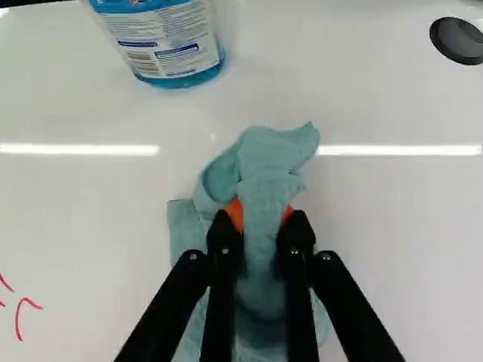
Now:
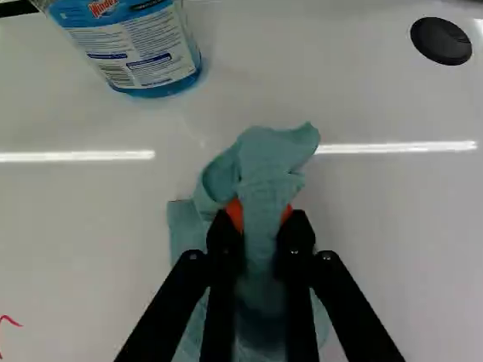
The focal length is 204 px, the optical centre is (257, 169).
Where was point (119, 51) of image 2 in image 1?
[150, 39]
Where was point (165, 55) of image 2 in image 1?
[193, 46]
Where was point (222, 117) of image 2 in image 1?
[244, 108]
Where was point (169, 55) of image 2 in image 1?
[196, 46]
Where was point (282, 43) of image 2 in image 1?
[303, 38]
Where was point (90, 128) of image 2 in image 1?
[114, 115]
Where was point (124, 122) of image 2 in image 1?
[148, 111]
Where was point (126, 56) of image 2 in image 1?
[156, 45]
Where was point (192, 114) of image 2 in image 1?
[214, 105]
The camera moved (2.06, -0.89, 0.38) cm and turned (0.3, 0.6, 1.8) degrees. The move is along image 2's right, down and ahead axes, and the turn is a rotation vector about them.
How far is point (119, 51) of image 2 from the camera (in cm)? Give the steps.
Same point in image 1: (150, 39)
Lens distortion: small
With the camera's turn undone = (150, 39) rotated by (-0.3, -0.6, -1.8) degrees = (144, 43)
Parallax in x = 144 - 119 = 25 px
Pixels from centre = 144 - 257 = -113 px
Depth = (focal length * move right - pixels from centre * move ahead) / parallax = (204 * 2.06 - (-113) * 0.38) / 25 = (420.24 - (-42.94)) / 25 = 463.18 / 25 = 18.5 cm
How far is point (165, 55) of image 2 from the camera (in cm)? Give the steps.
Same point in image 1: (193, 46)
Lens distortion: small
With the camera's turn undone = (193, 46) rotated by (-0.3, -0.6, -1.8) degrees = (187, 49)
Parallax in x = 187 - 165 = 22 px
Pixels from centre = 187 - 257 = -70 px
Depth = (focal length * move right - pixels from centre * move ahead) / parallax = (204 * 2.06 - (-70) * 0.38) / 22 = (420.24 - (-26.6)) / 22 = 446.84 / 22 = 20.3 cm
